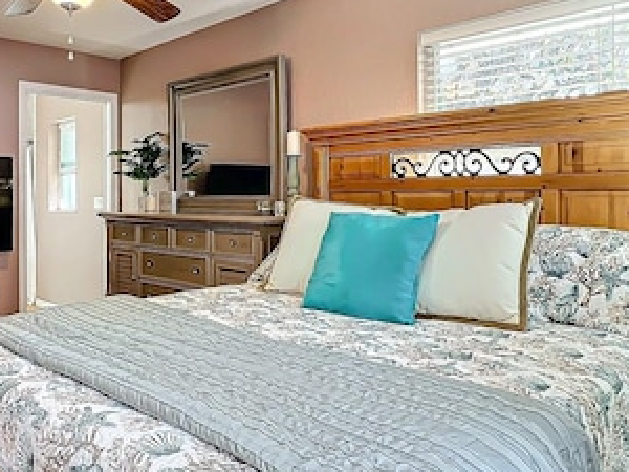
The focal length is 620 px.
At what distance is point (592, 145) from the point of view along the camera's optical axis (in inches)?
102

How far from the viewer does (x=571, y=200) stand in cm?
265

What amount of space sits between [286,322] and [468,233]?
0.72 meters

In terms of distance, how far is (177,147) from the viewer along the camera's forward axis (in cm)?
460

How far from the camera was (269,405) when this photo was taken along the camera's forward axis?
130 centimetres

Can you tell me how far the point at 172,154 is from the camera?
182 inches

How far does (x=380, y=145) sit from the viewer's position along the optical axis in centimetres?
327

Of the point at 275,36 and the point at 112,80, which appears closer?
the point at 275,36

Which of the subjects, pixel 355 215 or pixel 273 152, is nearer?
pixel 355 215

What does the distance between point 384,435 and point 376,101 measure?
2.48 m

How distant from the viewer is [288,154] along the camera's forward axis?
3.68 m

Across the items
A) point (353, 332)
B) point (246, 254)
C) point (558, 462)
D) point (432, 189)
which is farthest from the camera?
point (246, 254)

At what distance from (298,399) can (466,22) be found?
2290mm

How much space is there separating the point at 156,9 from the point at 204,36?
1550 millimetres

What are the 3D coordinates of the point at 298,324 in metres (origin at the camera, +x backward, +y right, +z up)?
(-2.14, -0.07, -0.29)

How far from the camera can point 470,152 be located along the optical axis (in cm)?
298

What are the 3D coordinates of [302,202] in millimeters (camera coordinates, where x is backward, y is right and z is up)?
(-2994, -71, 168)

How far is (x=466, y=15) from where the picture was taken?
3022mm

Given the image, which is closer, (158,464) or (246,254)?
(158,464)

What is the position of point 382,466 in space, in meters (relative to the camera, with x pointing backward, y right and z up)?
(-1.05, 0.10, -0.37)

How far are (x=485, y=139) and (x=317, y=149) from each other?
1031mm

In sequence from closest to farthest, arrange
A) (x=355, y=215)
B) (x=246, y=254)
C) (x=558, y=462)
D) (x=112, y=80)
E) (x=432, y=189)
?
1. (x=558, y=462)
2. (x=355, y=215)
3. (x=432, y=189)
4. (x=246, y=254)
5. (x=112, y=80)

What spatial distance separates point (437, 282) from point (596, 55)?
4.03 ft
